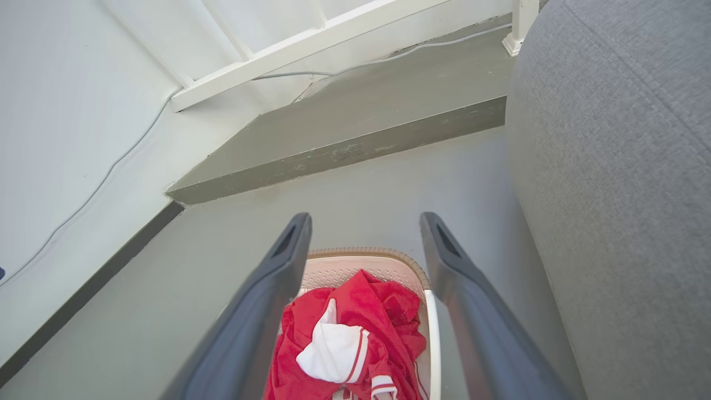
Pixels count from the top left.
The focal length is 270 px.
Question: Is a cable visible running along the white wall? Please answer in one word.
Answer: Yes

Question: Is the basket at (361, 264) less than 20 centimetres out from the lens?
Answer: nope

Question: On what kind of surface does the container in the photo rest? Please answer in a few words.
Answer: A smooth grey floor

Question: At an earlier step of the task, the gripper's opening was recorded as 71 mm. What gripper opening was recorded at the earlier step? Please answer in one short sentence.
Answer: The recorded gripper opening was 71 mm.

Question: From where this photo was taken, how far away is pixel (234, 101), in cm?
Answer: 80.4

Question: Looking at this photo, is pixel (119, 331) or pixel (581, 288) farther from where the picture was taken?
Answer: pixel (119, 331)

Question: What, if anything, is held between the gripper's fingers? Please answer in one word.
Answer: Nothing

